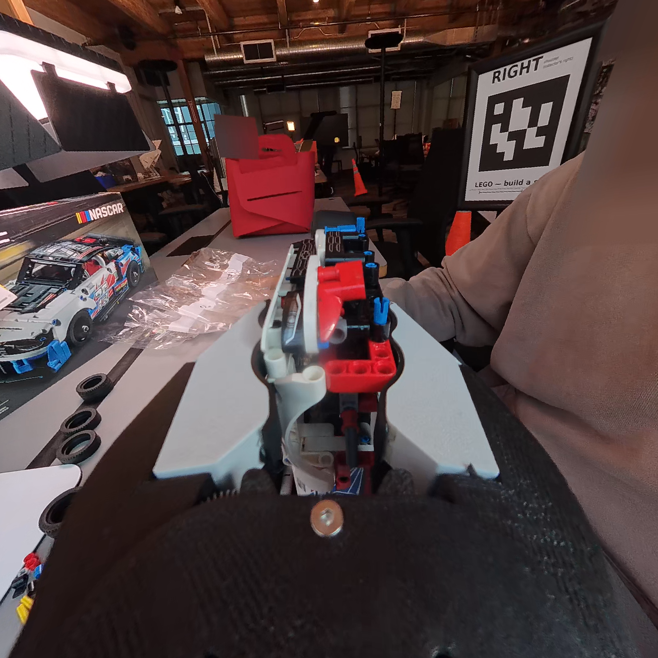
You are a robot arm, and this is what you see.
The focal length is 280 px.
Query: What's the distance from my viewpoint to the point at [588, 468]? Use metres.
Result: ~0.246m
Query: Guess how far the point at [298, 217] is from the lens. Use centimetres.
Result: ~98.4cm
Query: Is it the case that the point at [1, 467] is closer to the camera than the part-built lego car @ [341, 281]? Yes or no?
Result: no
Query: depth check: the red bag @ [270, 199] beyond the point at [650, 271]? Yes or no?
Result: yes
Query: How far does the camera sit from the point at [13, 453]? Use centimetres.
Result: ~36.7cm
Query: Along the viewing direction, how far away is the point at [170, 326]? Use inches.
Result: ~21.7in
